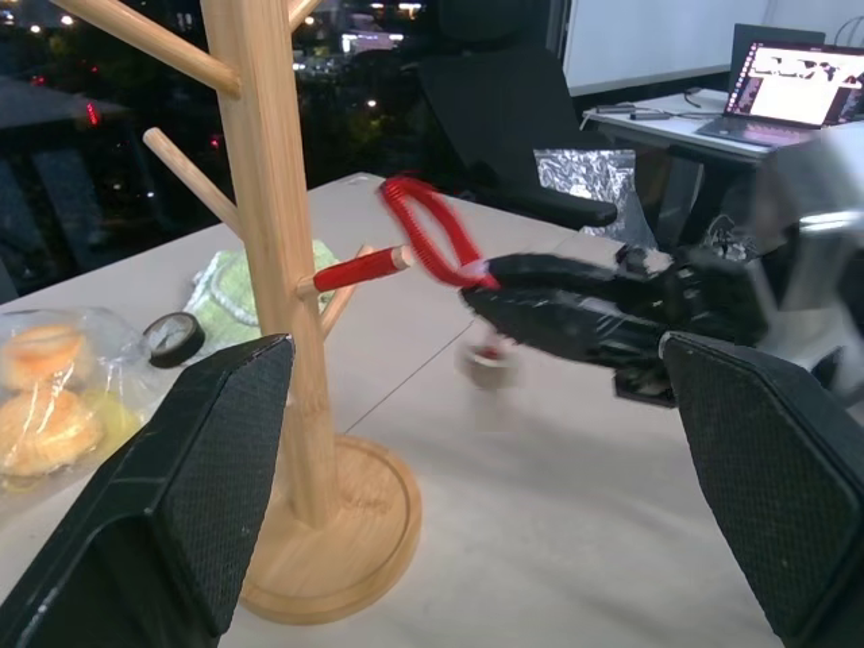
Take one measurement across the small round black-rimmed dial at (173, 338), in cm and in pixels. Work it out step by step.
Actual size ≈ 4.9 cm
Opposite edges: (150, 353), (200, 323)
Size in pixels = √((200 − 150)² + (353 − 323)²) = 58 px
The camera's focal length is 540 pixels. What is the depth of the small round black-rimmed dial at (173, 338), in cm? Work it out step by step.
Depth = focal length × actual size / size in pixels = 540 × 4.9 / 58 = 45.6 cm
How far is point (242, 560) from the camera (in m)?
0.075
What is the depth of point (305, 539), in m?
0.315
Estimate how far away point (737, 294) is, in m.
0.197
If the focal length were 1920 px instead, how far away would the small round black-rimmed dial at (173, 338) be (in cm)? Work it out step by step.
Depth = focal length × actual size / size in pixels = 1920 × 4.9 / 58 = 162.2 cm
